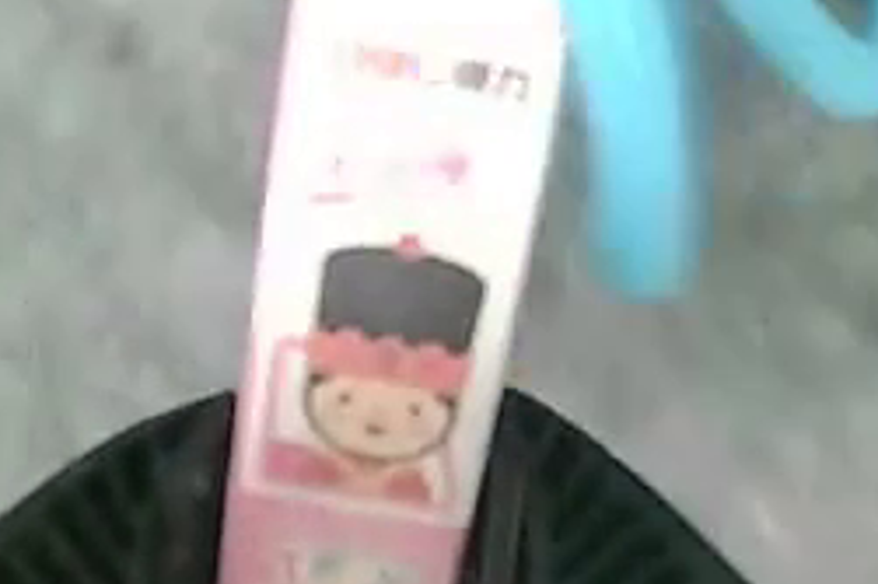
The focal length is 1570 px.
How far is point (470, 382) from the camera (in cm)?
11.5
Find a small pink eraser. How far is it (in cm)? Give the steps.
Pixel: (425, 54)
Endpoints: (259, 244), (521, 287)
Span in the image = √((521 - 259)² + (287 - 244)²) = 266 px
Real span ≈ 1.9 cm
Depth = focal length × real span / span in the image = 1570 × 1.9 / 266 = 11.2 cm
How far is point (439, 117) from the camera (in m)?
0.106
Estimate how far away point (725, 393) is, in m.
0.159
